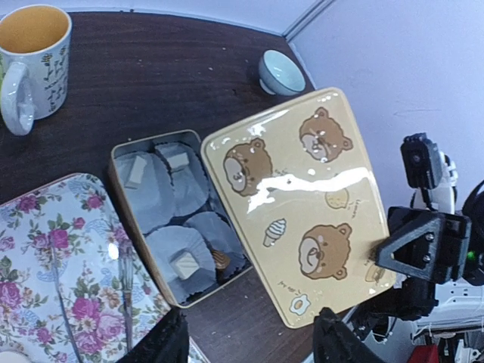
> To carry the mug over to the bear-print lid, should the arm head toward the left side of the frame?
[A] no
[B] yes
[A]
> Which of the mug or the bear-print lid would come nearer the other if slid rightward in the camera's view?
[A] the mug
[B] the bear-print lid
[A]
